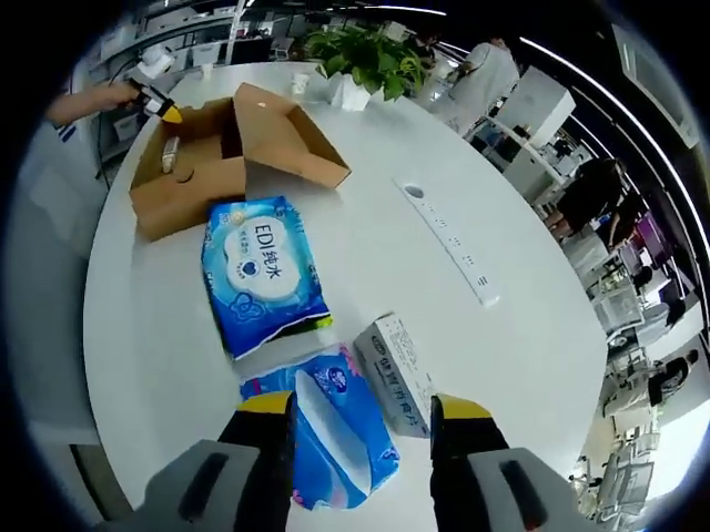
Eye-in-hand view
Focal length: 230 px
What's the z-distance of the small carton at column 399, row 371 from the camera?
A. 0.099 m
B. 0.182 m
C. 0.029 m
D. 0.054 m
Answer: B
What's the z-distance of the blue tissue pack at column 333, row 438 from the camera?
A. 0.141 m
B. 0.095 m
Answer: A
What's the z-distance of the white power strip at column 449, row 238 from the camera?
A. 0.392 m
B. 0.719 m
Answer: A
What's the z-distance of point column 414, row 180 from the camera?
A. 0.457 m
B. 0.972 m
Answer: A
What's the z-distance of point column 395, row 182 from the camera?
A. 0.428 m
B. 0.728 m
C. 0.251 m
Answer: A
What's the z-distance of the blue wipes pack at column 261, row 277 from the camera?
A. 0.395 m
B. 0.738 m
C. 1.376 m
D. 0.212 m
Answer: D
